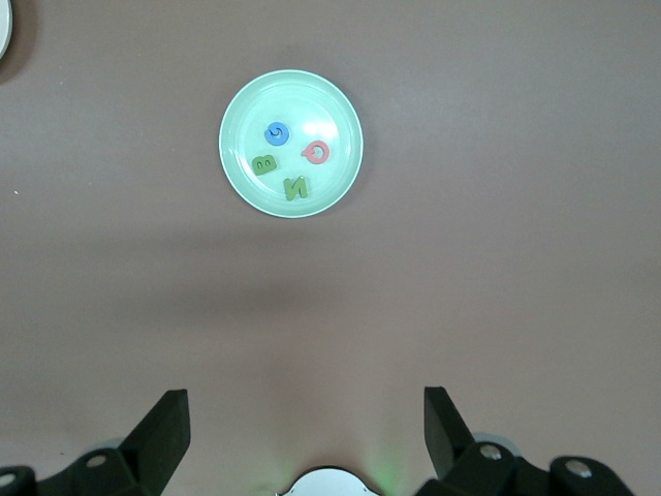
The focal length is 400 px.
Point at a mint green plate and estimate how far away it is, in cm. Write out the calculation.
Position in the image: (291, 144)
Opposite edges: (291, 70), (291, 217)
Size in pixels = 217 - 70 = 147 px
True size ≈ 19.7 cm
Distance = focal length · true size / size in pixels = 400 · 19.7 / 147 = 53.6 cm
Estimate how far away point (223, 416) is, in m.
0.66
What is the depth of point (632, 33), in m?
0.54
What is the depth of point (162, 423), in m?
0.13
